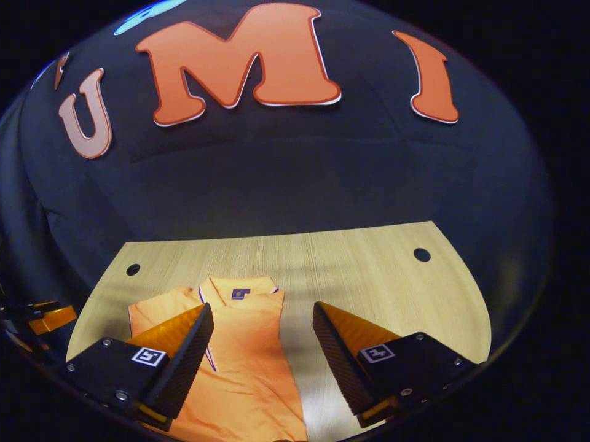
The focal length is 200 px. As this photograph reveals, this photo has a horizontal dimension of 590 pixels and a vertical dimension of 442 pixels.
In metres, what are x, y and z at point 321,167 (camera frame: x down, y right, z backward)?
(-0.130, 0.060, -0.415)

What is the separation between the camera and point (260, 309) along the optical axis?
36.4cm

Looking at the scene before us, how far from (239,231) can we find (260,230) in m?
0.060

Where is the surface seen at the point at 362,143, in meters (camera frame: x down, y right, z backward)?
(-0.181, 0.148, -0.371)

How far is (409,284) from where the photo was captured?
0.391m

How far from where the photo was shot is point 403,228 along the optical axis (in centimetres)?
56.3

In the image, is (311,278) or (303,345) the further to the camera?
(311,278)

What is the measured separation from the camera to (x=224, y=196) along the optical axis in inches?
18.12

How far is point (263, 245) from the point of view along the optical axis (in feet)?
1.783

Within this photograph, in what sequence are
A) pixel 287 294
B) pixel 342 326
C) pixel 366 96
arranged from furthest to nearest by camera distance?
pixel 287 294
pixel 366 96
pixel 342 326

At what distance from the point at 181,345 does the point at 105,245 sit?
95.5cm

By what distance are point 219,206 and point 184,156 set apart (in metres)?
0.174

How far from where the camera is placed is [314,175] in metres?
0.430

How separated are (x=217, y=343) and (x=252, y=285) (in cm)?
17.3

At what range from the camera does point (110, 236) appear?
55.0 centimetres

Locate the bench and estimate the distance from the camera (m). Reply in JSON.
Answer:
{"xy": [386, 277], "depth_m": 0.421}

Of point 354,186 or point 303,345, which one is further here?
point 354,186

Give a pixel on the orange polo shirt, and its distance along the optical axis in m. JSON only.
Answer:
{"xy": [241, 362], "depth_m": 0.256}

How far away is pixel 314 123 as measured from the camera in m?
0.338
